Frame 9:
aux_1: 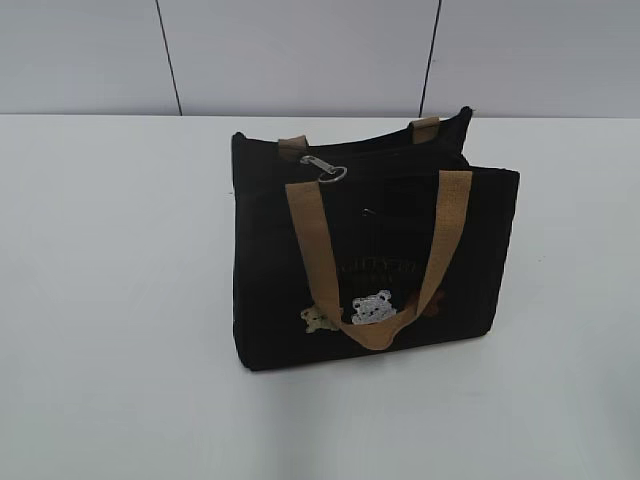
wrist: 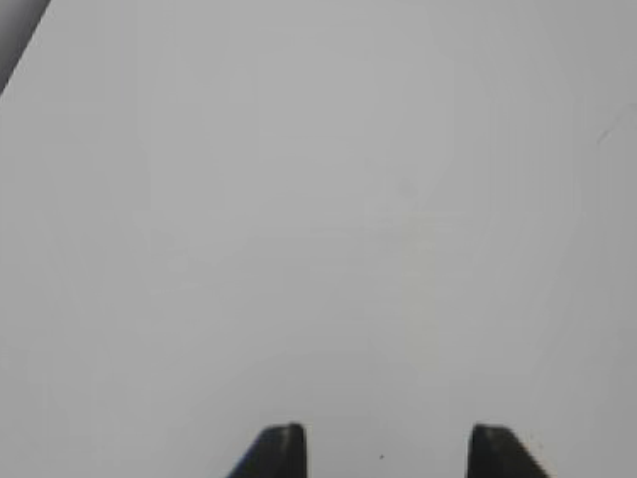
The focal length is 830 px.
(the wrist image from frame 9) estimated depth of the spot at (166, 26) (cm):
52.9
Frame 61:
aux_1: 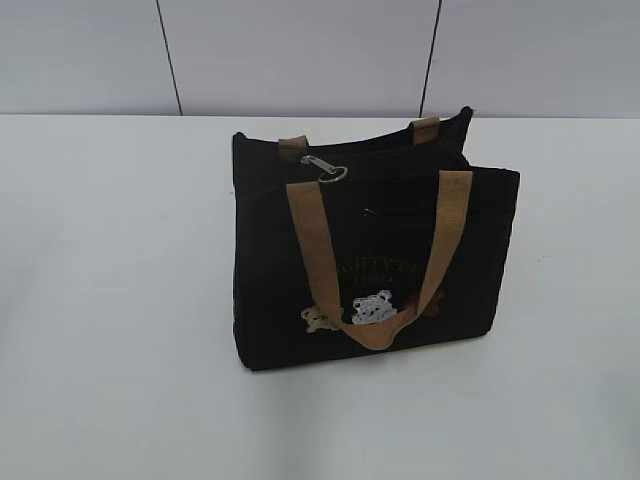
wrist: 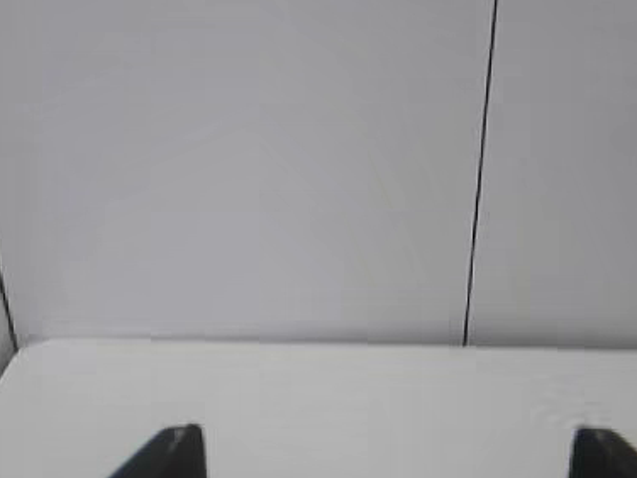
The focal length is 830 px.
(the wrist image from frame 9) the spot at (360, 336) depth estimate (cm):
34.6
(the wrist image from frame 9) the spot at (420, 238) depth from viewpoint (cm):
38.2
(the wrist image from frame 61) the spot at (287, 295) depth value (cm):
62.0
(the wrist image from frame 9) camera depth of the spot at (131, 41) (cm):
52.1
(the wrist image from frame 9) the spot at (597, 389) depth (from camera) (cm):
31.6
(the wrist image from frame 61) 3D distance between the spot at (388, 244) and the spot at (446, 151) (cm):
8.1
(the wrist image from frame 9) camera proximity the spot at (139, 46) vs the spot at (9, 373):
spot at (9, 373)
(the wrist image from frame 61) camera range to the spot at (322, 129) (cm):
56.3
